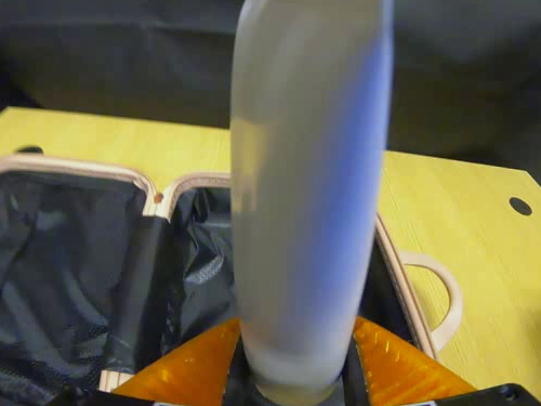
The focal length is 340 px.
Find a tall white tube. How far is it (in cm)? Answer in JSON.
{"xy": [309, 168], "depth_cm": 6.6}
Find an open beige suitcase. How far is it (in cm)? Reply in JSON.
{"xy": [44, 282], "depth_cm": 20.5}
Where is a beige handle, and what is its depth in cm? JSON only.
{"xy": [434, 298], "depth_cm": 34.8}
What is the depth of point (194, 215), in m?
0.351
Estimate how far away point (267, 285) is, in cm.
8.1
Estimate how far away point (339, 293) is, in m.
0.079
